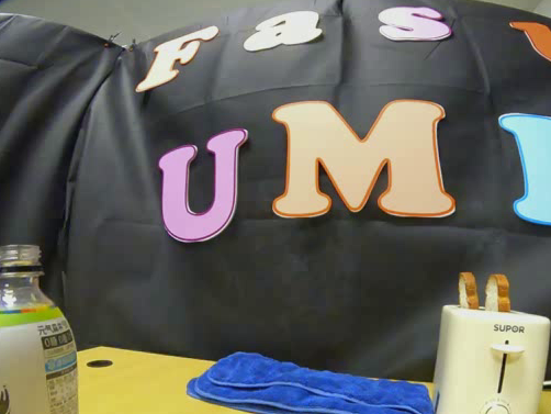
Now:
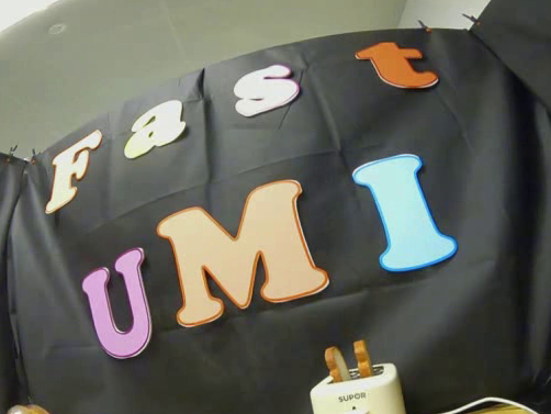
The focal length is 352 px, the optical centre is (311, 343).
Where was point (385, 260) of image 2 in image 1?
[519, 207]
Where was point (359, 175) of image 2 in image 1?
[505, 121]
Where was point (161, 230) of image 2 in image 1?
[278, 114]
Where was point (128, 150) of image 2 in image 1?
[249, 44]
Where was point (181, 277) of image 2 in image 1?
[289, 164]
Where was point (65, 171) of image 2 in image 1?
[168, 57]
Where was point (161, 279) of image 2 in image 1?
[262, 163]
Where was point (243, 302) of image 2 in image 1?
[355, 205]
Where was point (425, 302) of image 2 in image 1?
[549, 261]
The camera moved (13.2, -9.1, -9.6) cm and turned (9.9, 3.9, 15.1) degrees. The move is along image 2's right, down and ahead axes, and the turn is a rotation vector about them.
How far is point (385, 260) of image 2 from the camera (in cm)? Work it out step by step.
Same point in image 1: (519, 207)
Lens distortion: too large to triangulate
Estimated depth ≈ 74.3 cm
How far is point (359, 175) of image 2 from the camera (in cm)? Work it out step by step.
Same point in image 1: (505, 121)
Lens distortion: too large to triangulate
Estimated depth ≈ 77.3 cm
